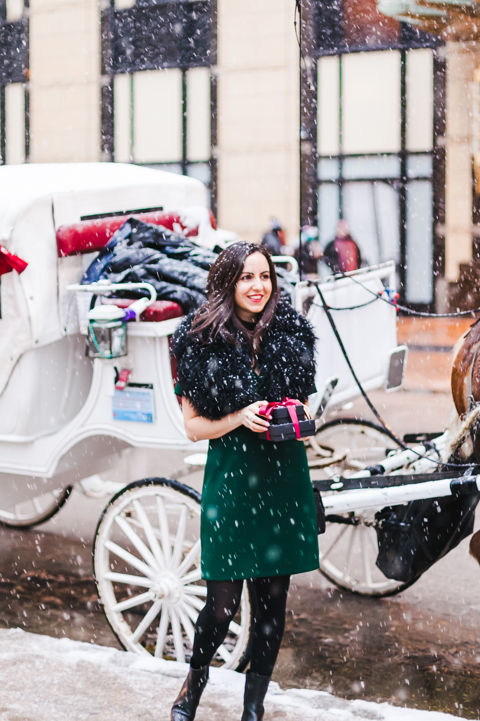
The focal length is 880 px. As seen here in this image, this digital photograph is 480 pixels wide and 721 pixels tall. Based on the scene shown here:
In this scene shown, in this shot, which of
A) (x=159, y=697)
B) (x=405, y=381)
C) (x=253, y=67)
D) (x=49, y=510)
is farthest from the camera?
(x=253, y=67)

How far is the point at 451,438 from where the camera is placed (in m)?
3.58

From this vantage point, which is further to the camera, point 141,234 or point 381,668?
point 141,234

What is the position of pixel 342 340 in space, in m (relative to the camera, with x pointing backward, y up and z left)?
(-4.48, 0.10, -0.52)

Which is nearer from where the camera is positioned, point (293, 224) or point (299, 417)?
point (299, 417)

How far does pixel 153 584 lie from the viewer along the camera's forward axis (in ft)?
12.5

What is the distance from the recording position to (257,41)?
17406mm

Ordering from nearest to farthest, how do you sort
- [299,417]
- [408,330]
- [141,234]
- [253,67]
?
[299,417] → [141,234] → [408,330] → [253,67]

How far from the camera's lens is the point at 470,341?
3.48 metres

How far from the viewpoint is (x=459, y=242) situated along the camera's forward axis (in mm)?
6102

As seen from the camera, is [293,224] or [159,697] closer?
[159,697]

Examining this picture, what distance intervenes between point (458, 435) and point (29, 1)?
18.8m

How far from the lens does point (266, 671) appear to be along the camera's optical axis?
295cm

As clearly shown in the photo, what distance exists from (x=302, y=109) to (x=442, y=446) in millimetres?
1709

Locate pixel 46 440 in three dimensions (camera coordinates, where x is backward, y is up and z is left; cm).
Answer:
(-434, -39, 96)

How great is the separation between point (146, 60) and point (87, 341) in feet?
51.8

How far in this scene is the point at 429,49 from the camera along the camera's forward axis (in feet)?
11.9

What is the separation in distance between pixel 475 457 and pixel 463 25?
1.70 meters

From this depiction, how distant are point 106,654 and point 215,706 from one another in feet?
2.00

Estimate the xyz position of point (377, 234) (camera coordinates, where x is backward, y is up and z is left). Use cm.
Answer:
(-555, 80, -87)

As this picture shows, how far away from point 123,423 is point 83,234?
100 cm

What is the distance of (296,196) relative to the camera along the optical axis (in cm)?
1756

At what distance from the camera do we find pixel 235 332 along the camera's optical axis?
291cm
